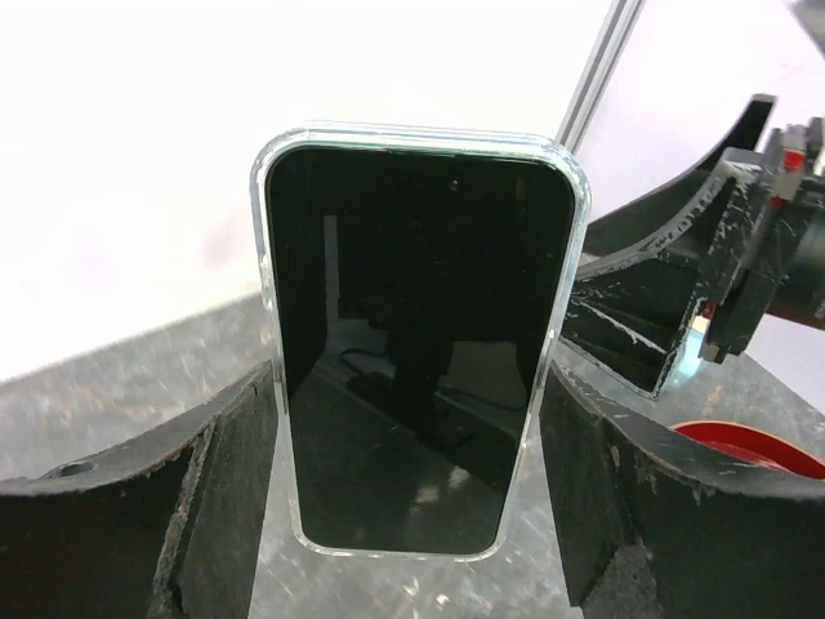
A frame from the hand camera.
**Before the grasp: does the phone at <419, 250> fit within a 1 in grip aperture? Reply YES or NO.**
NO.

